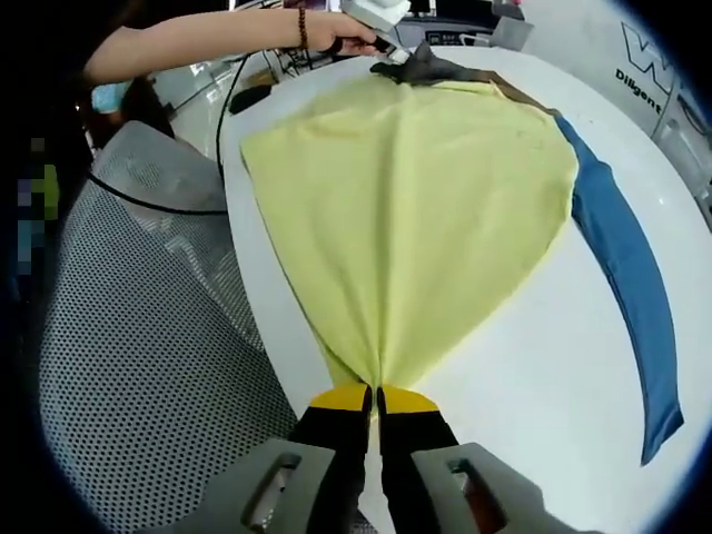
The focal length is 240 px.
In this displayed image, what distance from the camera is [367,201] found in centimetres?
16.8

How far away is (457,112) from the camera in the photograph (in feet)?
0.680

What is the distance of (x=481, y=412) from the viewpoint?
0.346ft

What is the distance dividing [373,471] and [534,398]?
0.103 meters

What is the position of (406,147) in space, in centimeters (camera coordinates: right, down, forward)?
(3.3, -11.9, 18.7)

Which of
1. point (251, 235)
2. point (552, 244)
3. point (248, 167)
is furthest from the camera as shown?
point (248, 167)

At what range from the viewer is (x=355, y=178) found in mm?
180

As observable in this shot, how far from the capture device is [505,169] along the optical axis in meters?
0.165

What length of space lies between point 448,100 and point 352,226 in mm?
227

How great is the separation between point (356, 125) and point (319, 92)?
0.537 feet

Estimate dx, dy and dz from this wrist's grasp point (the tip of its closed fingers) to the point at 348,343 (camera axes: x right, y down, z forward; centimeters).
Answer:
(-2.3, -1.9, 0.3)

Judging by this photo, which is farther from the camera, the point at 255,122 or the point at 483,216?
the point at 255,122

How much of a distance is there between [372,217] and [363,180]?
40mm

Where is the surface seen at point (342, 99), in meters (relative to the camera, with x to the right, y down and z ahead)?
(-0.038, -0.250, 0.257)

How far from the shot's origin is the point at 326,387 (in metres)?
0.123

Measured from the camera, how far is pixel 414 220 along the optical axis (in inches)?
6.10

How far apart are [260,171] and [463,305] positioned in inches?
8.93

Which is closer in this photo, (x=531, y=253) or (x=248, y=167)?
(x=531, y=253)

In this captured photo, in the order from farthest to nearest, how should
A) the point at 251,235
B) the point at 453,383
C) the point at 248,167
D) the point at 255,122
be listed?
the point at 255,122
the point at 248,167
the point at 251,235
the point at 453,383

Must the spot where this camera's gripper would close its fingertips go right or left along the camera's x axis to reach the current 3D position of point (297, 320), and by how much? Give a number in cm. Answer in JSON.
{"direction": "left", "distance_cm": 5.6}

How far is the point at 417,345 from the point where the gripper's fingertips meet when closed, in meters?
0.024

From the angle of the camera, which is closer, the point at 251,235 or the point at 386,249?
the point at 386,249

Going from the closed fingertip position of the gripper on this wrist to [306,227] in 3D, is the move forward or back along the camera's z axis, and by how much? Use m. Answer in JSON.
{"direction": "forward", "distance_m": 0.040}

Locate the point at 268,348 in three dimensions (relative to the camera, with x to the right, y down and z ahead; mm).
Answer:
(-65, 45, 137)

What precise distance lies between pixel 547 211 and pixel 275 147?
283 millimetres

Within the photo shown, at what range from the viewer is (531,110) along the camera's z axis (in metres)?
0.202

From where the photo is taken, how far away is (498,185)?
0.159 m
